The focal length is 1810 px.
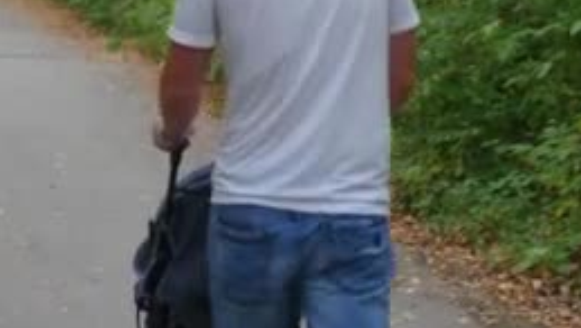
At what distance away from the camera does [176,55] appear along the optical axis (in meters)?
4.36

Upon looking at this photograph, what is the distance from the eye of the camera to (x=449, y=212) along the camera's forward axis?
10462mm

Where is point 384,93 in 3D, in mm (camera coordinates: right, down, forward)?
(227, -171, 4377)

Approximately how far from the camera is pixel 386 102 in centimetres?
442

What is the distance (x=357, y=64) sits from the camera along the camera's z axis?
14.1 feet

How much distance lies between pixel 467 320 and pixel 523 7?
2.74 meters

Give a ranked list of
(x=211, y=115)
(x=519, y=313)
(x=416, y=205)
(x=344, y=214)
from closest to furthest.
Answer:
(x=344, y=214)
(x=519, y=313)
(x=416, y=205)
(x=211, y=115)

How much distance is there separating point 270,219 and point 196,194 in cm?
57

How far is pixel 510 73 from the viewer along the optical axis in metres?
10.9

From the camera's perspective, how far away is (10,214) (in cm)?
1069

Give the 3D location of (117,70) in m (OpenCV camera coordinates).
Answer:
(-1.68, -0.91, 17.63)

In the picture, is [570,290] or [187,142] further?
[570,290]

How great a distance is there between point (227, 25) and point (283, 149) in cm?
32

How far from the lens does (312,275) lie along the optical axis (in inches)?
170

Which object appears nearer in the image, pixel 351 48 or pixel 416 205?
pixel 351 48

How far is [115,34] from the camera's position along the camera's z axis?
20.4 metres

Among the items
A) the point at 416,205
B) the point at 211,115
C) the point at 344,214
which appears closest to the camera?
the point at 344,214

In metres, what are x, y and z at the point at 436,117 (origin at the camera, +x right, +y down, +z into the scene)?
(0.91, -0.29, 11.35)

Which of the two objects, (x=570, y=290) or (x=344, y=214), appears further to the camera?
(x=570, y=290)

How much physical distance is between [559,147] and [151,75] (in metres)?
8.41

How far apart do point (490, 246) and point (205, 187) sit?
5.20 metres

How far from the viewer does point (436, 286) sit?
918 cm

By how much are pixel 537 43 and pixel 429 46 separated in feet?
2.93
